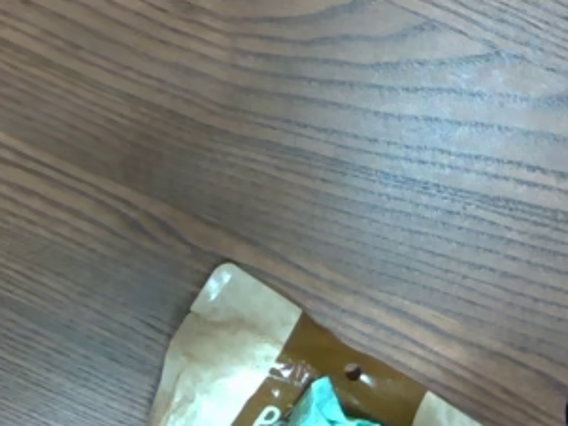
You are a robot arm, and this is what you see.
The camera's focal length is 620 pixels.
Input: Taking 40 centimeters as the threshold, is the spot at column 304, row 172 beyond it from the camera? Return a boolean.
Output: False
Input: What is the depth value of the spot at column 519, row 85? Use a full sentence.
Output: The spot at column 519, row 85 has a depth from the camera of 27.0 centimeters.
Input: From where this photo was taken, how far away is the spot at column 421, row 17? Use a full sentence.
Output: Looking through the camera, the spot at column 421, row 17 is about 26.5 centimeters away.
